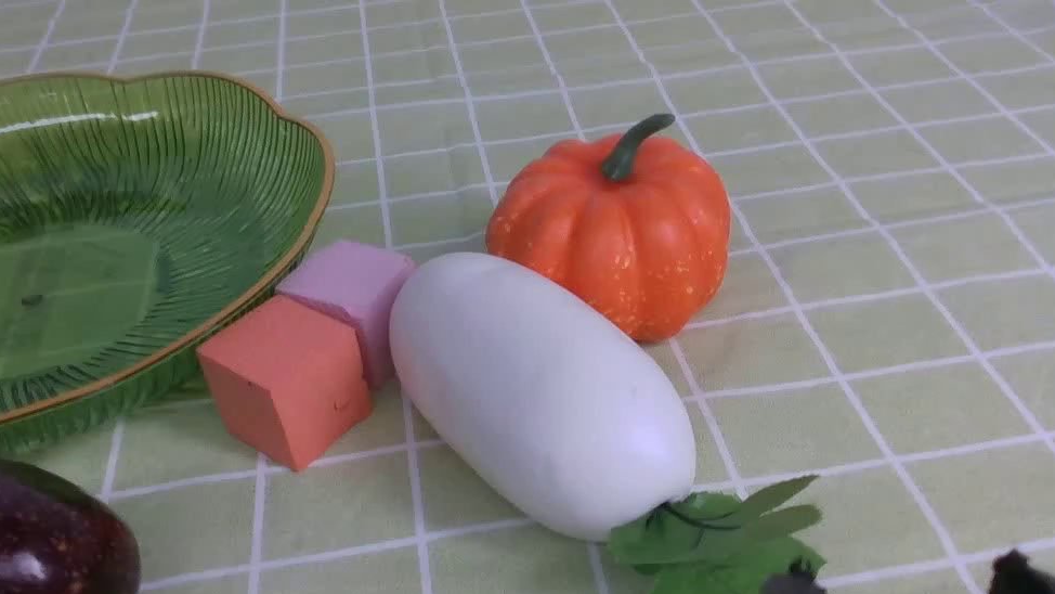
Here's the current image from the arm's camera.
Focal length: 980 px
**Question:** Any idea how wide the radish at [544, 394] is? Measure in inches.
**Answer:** approximately 2.2 inches

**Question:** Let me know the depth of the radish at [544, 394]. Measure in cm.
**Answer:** approximately 25.3 centimetres

